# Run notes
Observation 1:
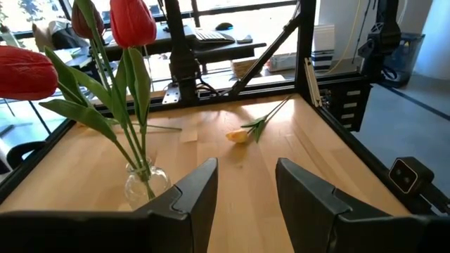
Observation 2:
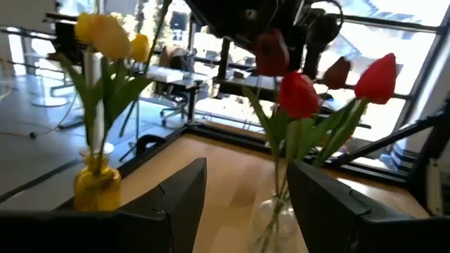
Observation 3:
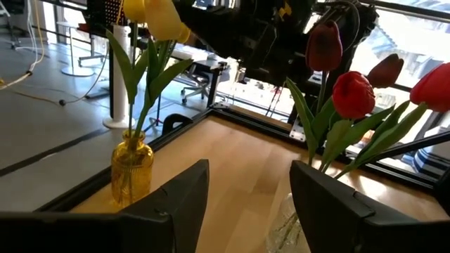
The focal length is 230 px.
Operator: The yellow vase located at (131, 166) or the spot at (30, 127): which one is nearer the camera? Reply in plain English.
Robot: The yellow vase located at (131, 166) is closer.
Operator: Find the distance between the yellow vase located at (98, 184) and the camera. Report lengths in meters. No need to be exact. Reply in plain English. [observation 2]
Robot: Maybe 0.3m.
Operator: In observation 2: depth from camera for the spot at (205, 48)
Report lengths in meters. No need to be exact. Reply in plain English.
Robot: The camera is 3.3m from the spot at (205, 48).
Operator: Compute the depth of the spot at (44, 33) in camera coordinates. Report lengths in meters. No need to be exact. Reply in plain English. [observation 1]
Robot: 2.5m, roughly.
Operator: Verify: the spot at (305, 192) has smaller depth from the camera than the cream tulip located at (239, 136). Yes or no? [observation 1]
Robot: yes
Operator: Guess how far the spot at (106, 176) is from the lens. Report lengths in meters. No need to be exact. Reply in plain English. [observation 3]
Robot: 0.4m, roughly.
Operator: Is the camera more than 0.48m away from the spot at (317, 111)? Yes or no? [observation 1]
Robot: yes
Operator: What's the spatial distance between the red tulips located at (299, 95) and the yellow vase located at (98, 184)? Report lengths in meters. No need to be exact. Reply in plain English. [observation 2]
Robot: Around 0.3m.
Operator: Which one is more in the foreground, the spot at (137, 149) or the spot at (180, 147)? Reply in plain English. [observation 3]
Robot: The nearer one is the spot at (137, 149).
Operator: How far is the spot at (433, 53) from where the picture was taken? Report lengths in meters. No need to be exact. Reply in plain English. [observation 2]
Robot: I'd say 2.8m.
